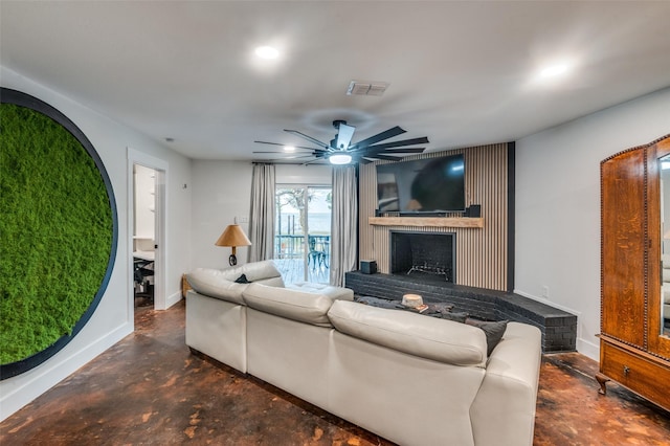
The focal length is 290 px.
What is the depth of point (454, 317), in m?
1.95
